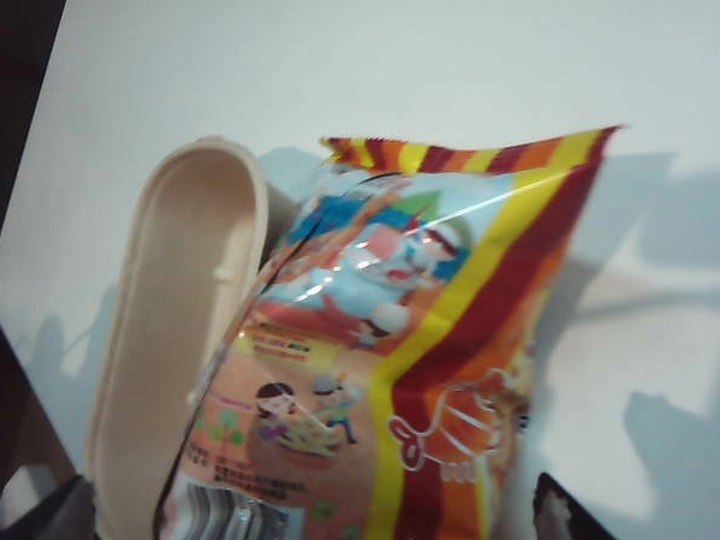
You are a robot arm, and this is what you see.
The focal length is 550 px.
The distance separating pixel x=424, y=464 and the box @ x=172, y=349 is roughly 19.3 centimeters.
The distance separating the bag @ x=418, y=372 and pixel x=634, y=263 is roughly 7.5 centimeters.
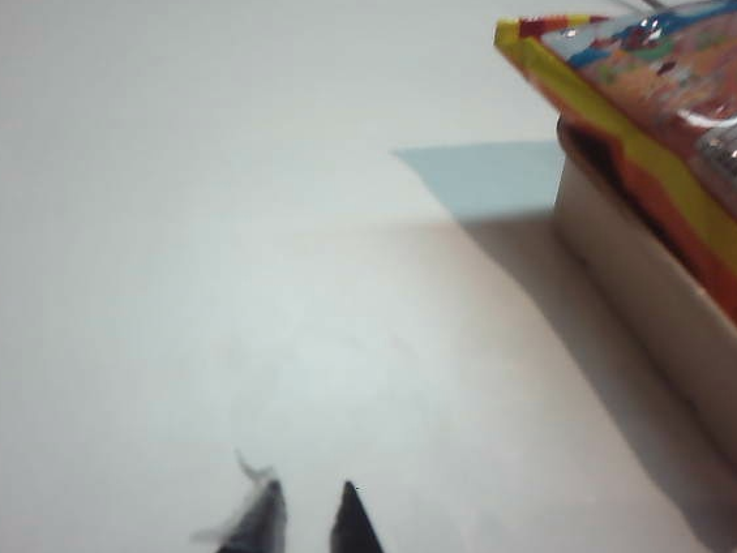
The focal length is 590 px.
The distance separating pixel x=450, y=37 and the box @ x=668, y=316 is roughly 24.9 centimeters.
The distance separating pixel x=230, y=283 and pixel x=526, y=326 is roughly 11.5 centimeters.
